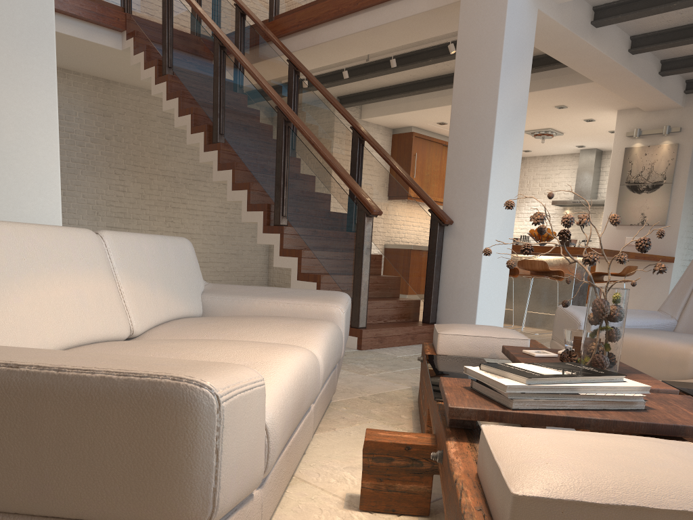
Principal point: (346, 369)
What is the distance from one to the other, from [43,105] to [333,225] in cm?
253

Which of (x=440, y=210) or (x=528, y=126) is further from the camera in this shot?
(x=528, y=126)

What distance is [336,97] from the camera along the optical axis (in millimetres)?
8934

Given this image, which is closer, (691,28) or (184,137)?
(691,28)

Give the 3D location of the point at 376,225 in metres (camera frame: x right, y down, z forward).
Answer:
(0.28, -1.36, 5.53)

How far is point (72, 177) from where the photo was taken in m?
7.97

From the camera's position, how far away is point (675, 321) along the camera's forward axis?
318 cm

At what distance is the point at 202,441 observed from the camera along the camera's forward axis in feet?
3.01

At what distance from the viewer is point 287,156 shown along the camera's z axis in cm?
498

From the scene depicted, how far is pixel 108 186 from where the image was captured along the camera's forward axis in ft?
27.3

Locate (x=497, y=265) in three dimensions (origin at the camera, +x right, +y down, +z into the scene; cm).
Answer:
(128, -88, 500)

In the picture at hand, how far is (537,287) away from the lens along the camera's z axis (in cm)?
674

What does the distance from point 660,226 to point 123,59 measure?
7.07 metres

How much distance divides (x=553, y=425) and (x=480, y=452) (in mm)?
311

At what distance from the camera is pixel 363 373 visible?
3654mm

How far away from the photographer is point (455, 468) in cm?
119

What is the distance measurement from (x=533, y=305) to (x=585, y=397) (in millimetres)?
5665

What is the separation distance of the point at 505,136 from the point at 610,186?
4099mm

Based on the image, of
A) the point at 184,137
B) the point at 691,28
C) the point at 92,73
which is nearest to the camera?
the point at 691,28

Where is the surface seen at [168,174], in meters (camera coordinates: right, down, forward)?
(-2.68, -2.95, 8.91)

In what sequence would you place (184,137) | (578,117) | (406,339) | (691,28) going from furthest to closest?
1. (184,137)
2. (578,117)
3. (691,28)
4. (406,339)

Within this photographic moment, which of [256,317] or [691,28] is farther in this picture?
[691,28]

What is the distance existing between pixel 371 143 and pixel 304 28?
194cm
